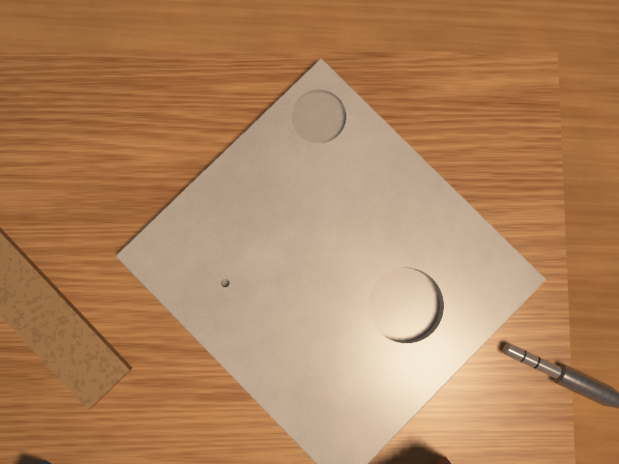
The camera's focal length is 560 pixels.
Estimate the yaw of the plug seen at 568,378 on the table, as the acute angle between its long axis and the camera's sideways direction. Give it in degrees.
25°
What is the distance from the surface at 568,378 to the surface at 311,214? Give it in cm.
15 cm
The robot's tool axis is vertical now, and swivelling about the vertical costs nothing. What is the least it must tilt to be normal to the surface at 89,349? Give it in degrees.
0°
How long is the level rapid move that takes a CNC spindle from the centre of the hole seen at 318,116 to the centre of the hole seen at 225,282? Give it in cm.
10 cm
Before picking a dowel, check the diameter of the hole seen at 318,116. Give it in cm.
3 cm
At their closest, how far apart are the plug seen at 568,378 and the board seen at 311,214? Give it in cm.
1 cm
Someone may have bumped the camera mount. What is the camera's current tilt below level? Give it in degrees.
85°
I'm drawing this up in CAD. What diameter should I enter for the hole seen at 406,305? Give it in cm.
4 cm
